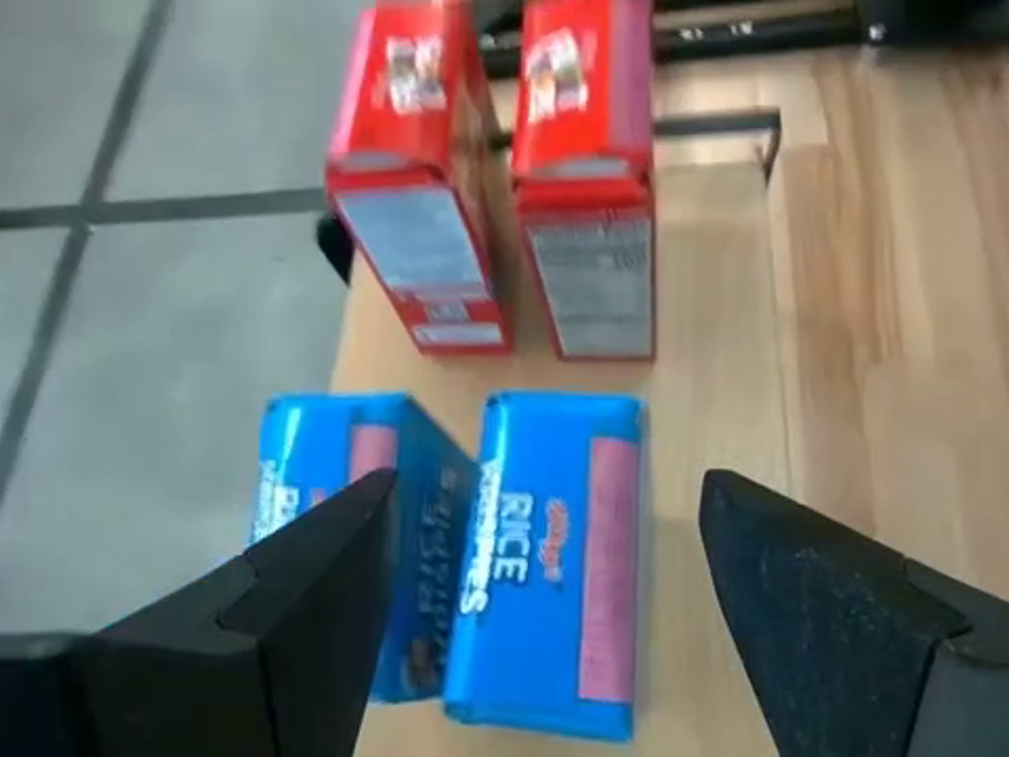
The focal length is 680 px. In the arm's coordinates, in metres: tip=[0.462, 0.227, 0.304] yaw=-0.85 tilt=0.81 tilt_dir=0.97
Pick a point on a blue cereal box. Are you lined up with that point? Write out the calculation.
Blue cereal box: at (547, 602)
Going straight down, the gripper lands at: (593, 547)
Offset right in the image ~ -0.010 m
Offset up in the image ~ -0.011 m
Image right, in the arm's axes = (cos(yaw), sin(yaw)) = (cos(-0.85), sin(-0.85)) = (0.660, -0.751)
Image up, in the arm's axes = (-sin(yaw), cos(yaw)) = (0.751, 0.660)
Move = offset right * image right + offset up * image up = -0.010 * (0.660, -0.751) + (-0.011) * (0.751, 0.660) = (-0.015, 0.000) m
New position = tip + move = (0.462, 0.227) + (-0.015, 0.000) = (0.447, 0.227) m
Distance to move = sqrt((-0.015)**2 + 0.000**2) = 0.015 m
Lined up (within 0.02 m)? 0.015 < 0.02, so yes
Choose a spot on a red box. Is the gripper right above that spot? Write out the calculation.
Red box: at (585, 93)
Going straight down, the gripper lands at: (593, 547)
Offset right in the image ~ 0.005 m
Offset up in the image ~ 0.122 m
Image right, in the arm's axes = (cos(yaw), sin(yaw)) = (cos(-0.85), sin(-0.85)) = (0.660, -0.751)
Image up, in the arm's axes = (-sin(yaw), cos(yaw)) = (0.751, 0.660)
Move = offset right * image right + offset up * image up = 0.005 * (0.660, -0.751) + 0.122 * (0.751, 0.660) = (0.095, 0.077) m
New position = tip + move = (0.462, 0.227) + (0.095, 0.077) = (0.557, 0.304) m
Distance to move = sqrt(0.095**2 + 0.077**2) = 0.122 m
Lined up (within 0.02 m)? 0.122 >= 0.02, so no
